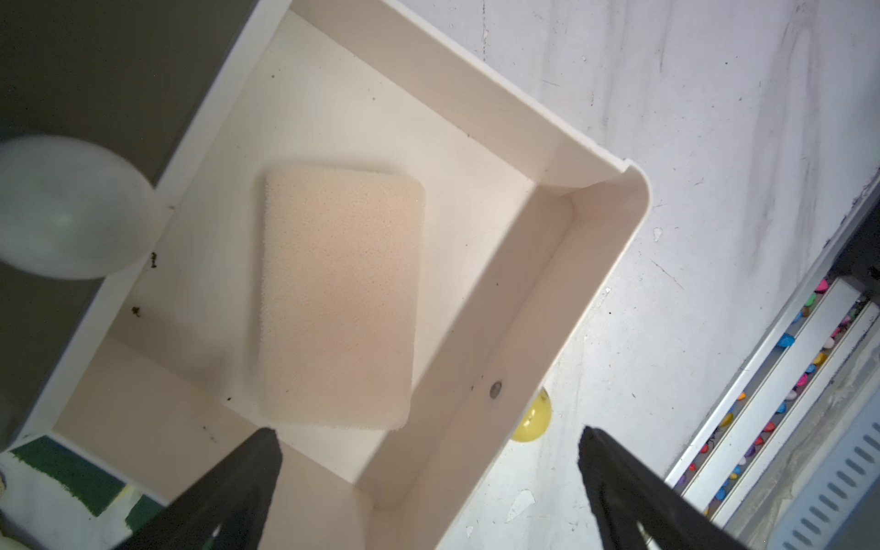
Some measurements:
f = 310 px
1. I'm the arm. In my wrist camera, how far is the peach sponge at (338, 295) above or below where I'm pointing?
up 0.6 inches
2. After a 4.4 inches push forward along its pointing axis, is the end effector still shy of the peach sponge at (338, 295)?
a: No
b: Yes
a
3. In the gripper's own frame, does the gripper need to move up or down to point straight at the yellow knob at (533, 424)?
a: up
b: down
b
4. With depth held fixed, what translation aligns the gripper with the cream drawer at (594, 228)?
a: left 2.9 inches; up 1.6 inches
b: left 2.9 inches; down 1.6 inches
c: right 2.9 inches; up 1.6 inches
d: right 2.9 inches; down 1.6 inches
c
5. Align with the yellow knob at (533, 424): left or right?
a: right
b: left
a
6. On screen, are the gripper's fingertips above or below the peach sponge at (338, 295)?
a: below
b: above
a
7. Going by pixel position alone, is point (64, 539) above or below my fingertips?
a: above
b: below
b
